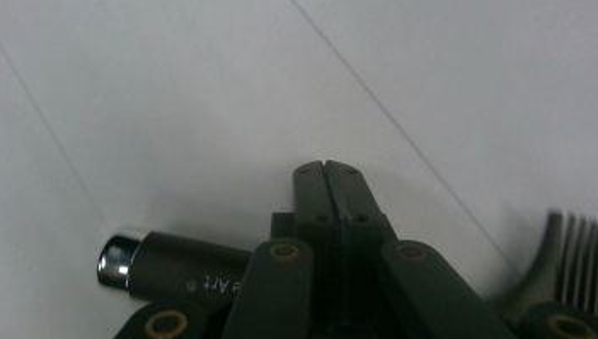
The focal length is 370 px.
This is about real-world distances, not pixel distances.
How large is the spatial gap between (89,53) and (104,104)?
2.0 centimetres

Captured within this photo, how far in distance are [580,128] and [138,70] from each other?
0.140 metres

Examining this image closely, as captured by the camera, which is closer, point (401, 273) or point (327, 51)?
point (401, 273)

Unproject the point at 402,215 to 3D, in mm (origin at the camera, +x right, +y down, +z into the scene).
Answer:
(31, 14, 110)

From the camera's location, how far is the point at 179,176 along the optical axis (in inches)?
4.62

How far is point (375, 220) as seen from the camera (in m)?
0.076

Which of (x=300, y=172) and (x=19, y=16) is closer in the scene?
(x=300, y=172)

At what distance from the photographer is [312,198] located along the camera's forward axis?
83mm

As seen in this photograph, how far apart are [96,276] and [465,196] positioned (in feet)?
0.379

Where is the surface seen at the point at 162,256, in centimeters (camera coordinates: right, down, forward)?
(-3.3, 2.1, 8.9)

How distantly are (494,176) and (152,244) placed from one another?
0.098 m

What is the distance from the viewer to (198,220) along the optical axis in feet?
0.375

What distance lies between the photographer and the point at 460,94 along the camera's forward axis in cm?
11.6

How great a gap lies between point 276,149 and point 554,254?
8.5 cm

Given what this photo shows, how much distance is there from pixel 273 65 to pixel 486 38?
6.8 cm

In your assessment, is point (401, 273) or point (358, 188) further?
point (358, 188)

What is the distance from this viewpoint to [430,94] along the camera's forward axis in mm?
116

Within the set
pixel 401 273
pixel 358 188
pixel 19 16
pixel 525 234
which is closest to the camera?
pixel 401 273

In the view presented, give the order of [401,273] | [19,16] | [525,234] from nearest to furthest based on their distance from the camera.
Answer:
1. [401,273]
2. [525,234]
3. [19,16]

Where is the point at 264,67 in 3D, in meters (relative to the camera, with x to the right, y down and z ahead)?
(-0.011, -0.034, 0.122)

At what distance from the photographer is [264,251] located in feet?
0.229

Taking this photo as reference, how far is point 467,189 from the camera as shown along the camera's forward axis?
0.362 ft

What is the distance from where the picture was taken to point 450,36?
0.119m
